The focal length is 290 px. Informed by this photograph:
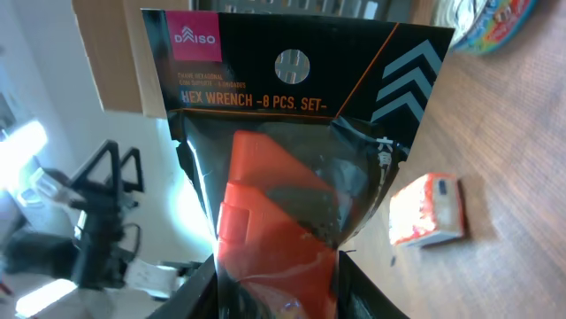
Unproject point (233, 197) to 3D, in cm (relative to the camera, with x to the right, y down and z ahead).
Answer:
(-1.4, 1.1, 8.2)

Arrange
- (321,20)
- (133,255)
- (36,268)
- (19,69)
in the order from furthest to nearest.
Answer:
(19,69), (133,255), (36,268), (321,20)

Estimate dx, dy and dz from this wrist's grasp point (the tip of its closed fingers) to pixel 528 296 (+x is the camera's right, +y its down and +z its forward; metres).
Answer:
(0.147, 0.047, 0.074)

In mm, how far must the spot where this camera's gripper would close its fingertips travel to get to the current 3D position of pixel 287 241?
21

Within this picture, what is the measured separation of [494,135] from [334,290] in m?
0.201

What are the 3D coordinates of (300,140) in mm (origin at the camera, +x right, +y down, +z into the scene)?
(6, -6, 88)

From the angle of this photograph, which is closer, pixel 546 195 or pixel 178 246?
pixel 546 195

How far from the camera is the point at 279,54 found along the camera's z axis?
0.080 meters

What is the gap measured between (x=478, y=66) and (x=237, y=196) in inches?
9.90

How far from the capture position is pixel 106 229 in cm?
40.6

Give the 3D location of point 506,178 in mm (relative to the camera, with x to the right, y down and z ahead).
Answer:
(155, 13, 195)

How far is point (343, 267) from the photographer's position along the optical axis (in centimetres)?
7.9

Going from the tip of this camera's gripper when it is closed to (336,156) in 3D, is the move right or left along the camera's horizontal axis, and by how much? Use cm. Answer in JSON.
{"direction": "right", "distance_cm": 1.7}

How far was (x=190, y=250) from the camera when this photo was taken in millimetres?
3675

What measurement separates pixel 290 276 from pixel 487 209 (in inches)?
7.75

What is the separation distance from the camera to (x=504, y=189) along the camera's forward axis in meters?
0.195

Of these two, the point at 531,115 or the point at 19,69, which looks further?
the point at 19,69

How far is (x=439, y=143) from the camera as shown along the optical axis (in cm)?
27.7

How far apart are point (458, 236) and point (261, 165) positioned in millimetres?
207

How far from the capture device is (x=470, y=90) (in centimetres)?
24.3

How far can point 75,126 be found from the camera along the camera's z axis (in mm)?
2800

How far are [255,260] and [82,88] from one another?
10.557ft

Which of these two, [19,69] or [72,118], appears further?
[72,118]

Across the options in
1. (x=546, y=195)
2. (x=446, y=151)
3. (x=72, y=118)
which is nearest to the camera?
(x=546, y=195)

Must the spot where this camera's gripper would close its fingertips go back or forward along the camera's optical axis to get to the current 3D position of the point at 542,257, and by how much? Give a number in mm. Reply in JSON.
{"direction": "forward", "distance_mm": 69}

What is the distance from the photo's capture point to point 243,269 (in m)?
0.076

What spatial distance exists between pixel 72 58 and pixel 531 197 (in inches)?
125.00
